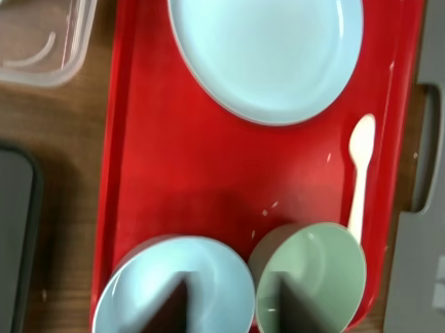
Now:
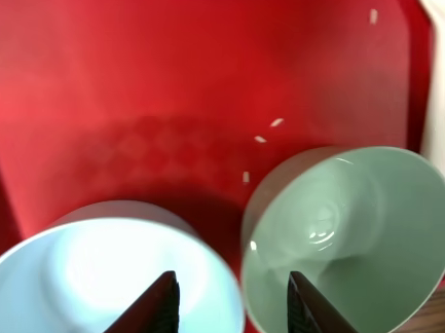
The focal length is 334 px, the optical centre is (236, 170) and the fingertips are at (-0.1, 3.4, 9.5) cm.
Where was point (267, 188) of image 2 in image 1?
[270, 241]
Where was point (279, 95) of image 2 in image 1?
[277, 189]
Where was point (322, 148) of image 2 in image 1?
[297, 223]
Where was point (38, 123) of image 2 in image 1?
[151, 181]
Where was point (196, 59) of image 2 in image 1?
[241, 162]
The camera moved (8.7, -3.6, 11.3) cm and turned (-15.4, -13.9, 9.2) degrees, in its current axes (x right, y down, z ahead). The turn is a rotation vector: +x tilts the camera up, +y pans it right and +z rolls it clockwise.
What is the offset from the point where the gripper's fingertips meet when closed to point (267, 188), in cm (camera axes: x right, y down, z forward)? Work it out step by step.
In image 1: (270, 241)
Lens distortion: small
Without the rotation = (270, 241) rotated by (15.4, 13.9, -9.2) degrees = (359, 138)
Disparity in x = 359 - 267 = 92 px
Pixels from centre = 359 - 236 = 123 px
Depth = (focal length · move right - pixels from centre · move ahead) / disparity = (334 · 8.7 - 123 · 11.3) / 92 = (2905.8 - 1389.9) / 92 = 1515.9 / 92 = 16.5 cm
Right of the camera = (x - centre x) · depth / focal length = (267 - 236) · 16.5 / 334 = 1.5 cm
Down from the camera = (y - centre y) · depth / focal length = (188 - 170) · 16.5 / 334 = 0.9 cm
Offset = (right, down, depth) - fingertips = (1.5, 0.9, 16.5) - (-0.1, 3.4, 9.5) = (1.6, -2.5, 7.0) cm
Is that point where the fingertips would close? no
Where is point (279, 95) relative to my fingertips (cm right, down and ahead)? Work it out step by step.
In image 1: (277, 189)
Lens distortion: small
Without the rotation = (277, 189) rotated by (15.4, 13.9, -9.2) degrees = (361, 82)
Disparity in x = 361 - 279 = 82 px
Pixels from centre = 361 - 236 = 125 px
Depth = (focal length · move right - pixels from centre · move ahead) / disparity = (334 · 8.7 - 125 · 11.3) / 82 = (2905.8 - 1412.5) / 82 = 1493.3 / 82 = 18.2 cm
Right of the camera = (x - centre x) · depth / focal length = (279 - 236) · 18.2 / 334 = 2.3 cm
Down from the camera = (y - centre y) · depth / focal length = (95 - 170) · 18.2 / 334 = -4.1 cm
Offset = (right, down, depth) - fingertips = (2.3, -4.1, 18.2) - (-0.1, 3.4, 9.5) = (2.4, -7.5, 8.7) cm
Is that point where the fingertips would close? no
